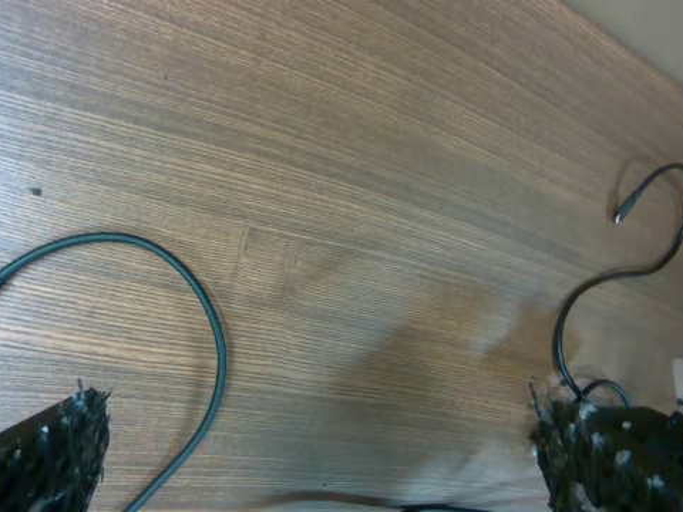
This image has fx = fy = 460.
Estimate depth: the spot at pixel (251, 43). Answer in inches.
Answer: Looks like 11.9 in.
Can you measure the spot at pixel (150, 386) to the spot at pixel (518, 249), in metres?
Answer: That's roughly 0.313 m.
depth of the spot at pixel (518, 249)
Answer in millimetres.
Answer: Its depth is about 408 mm.
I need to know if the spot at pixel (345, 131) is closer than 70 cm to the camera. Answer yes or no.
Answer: Yes
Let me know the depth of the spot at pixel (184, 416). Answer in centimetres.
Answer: Its depth is about 28.4 cm.
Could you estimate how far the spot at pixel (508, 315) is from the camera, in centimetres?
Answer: Close to 40.3 cm.
